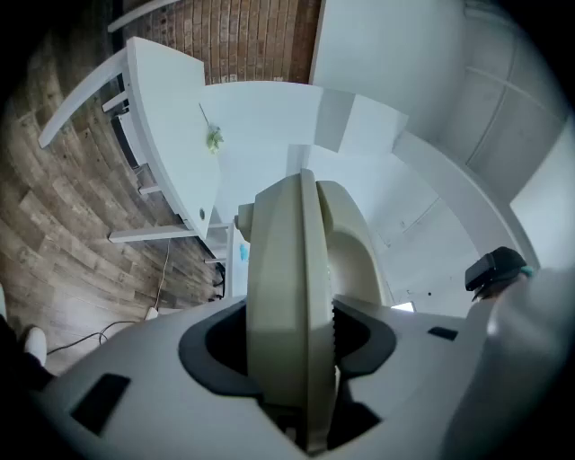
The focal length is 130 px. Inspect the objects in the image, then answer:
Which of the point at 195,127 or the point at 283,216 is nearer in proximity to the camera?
the point at 283,216

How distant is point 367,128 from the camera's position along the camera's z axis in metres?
0.66

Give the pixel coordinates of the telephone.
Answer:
(286, 296)

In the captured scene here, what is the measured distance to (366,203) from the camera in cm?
154.2

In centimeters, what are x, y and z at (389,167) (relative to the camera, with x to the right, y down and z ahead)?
(104.3, -65.2, 111.8)

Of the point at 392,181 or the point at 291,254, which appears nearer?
the point at 291,254

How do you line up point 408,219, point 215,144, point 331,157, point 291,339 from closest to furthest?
1. point 291,339
2. point 215,144
3. point 331,157
4. point 408,219

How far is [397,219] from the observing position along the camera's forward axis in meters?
1.68

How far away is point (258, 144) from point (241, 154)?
0.794 feet

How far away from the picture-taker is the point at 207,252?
6.640ft

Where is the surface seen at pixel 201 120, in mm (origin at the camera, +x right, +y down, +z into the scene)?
(-422, -544, 489)

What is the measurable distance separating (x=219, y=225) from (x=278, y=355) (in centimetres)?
144.6

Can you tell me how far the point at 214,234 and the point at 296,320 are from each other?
6.405 feet

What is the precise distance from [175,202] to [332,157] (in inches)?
42.75

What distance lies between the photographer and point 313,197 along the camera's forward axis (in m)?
0.10

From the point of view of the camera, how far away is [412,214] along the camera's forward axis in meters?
1.44

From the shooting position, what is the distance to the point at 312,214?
3.80 inches

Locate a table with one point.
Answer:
(171,135)

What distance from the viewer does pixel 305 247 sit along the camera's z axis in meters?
0.09
